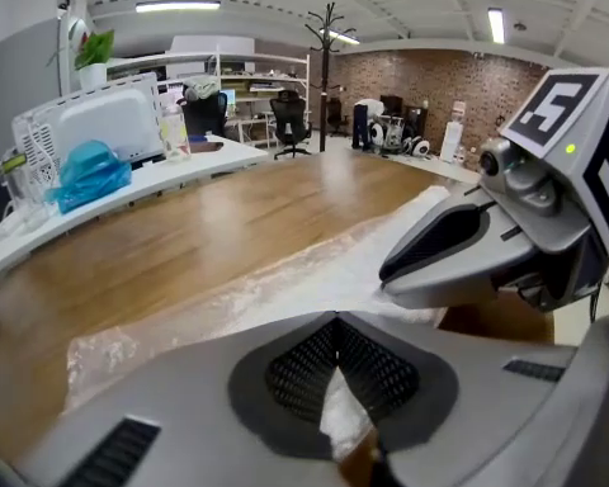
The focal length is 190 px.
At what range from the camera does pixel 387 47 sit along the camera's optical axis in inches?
96.58

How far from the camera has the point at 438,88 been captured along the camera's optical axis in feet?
7.75

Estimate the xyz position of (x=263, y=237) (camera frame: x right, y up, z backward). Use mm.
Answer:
(-52, 7, -241)

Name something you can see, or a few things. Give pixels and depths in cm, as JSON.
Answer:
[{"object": "bag", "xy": [272, 277], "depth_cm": 19.1}]

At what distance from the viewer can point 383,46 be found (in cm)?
248.4

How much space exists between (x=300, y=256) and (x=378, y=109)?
367.1 centimetres

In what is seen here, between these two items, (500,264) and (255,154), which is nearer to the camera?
(500,264)

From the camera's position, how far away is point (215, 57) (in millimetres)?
2031

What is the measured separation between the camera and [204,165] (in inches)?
16.14

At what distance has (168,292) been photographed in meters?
0.18

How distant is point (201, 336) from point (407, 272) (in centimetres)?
16.7

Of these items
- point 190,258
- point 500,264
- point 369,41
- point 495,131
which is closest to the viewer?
point 500,264

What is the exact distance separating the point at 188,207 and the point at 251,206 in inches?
4.55

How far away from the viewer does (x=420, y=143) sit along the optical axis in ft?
9.67

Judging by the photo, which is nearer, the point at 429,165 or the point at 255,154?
the point at 255,154

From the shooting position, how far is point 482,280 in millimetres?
82

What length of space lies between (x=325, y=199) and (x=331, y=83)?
18.036ft

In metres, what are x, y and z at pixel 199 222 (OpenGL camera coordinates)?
(-0.156, 0.028, -0.270)
